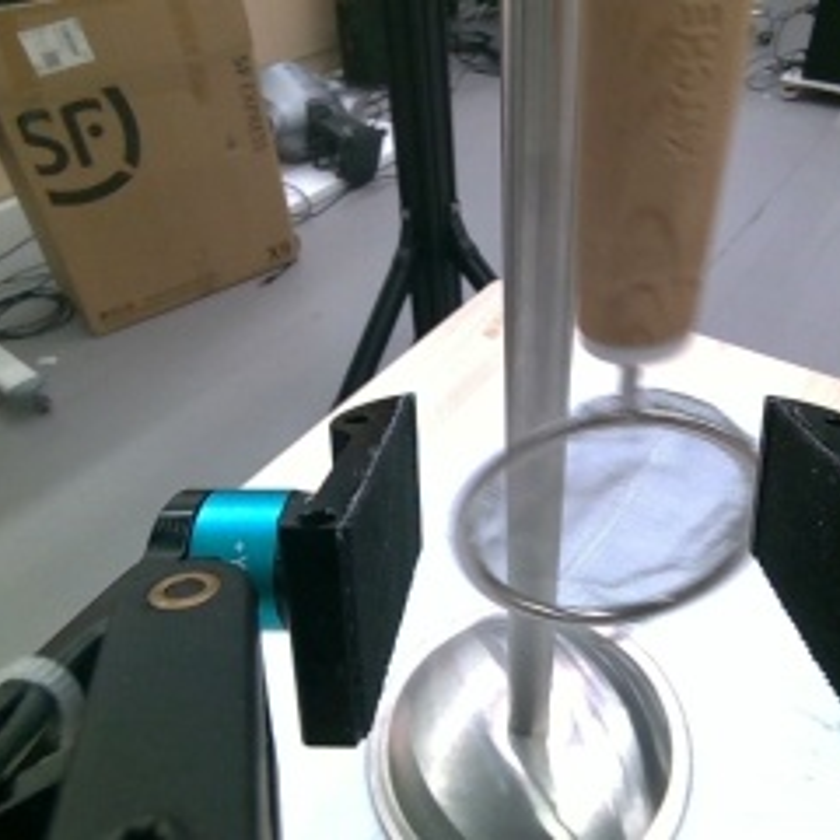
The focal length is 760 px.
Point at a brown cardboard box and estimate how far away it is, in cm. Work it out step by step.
Pixel: (131, 134)
Endpoints: (13, 179), (259, 111)
Size in pixels = sqrt((259 - 13)**2 + (179 - 111)**2) = 255 px
Real size ~ 51.6 cm
Depth = focal length * real size / size in pixels = 760 * 51.6 / 255 = 153.8 cm
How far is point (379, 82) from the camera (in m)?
2.913
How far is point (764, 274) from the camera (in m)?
2.005
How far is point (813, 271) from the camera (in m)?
2.026
